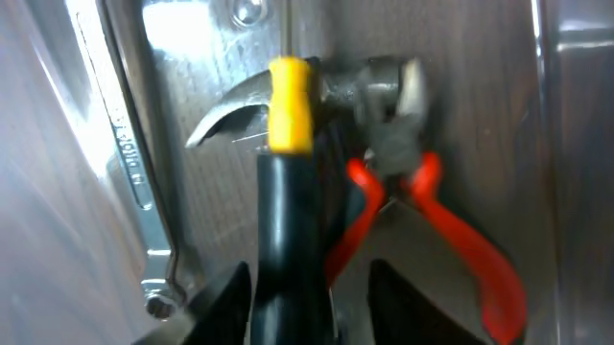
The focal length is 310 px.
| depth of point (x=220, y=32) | 10.4 cm. |
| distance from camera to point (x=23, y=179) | 13.3 cm. |
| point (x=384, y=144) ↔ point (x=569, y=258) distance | 8.9 cm. |
